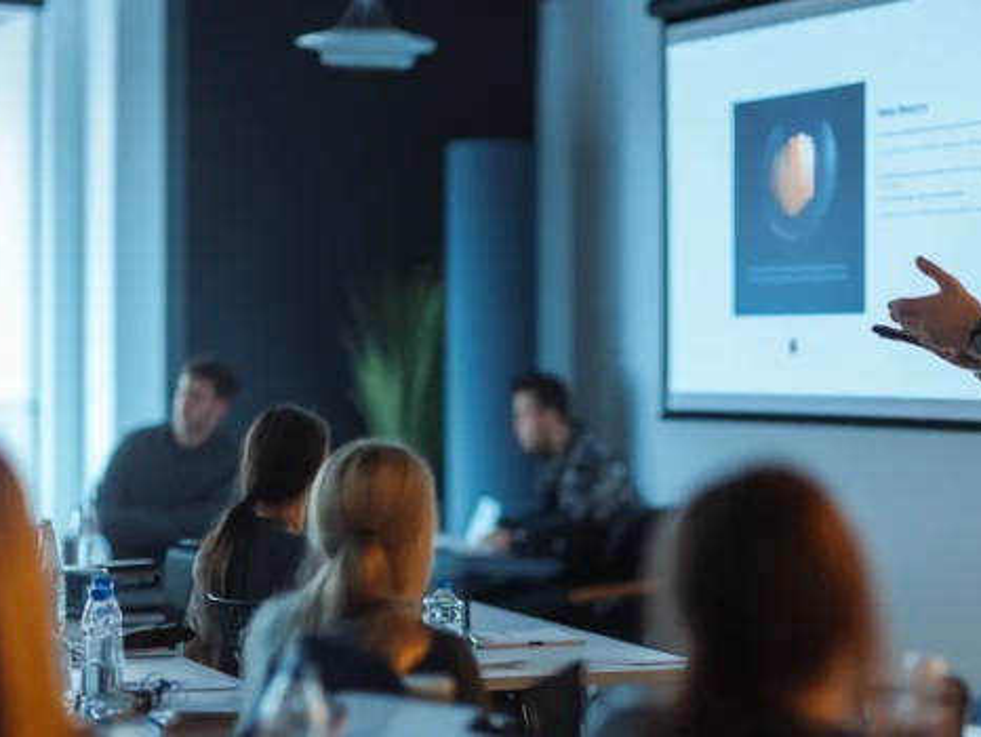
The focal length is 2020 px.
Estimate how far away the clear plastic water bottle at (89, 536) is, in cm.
610.7
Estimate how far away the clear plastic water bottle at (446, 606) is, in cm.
464.1
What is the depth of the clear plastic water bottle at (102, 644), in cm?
392.4
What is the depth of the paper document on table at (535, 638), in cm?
465.6
